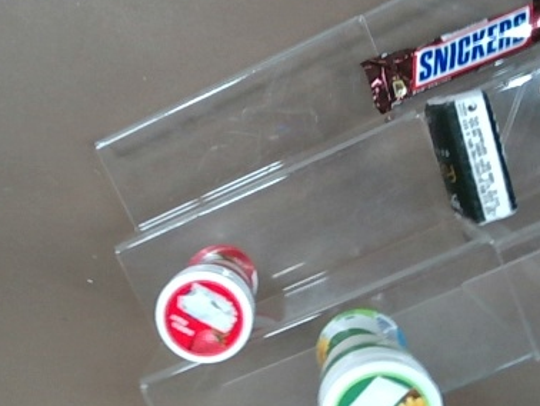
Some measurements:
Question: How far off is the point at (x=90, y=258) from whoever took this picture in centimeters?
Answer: 48.2 cm

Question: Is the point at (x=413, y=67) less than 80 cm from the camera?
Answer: yes

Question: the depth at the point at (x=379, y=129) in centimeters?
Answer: 45.6 cm

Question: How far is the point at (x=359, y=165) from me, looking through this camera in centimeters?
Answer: 46.0 cm

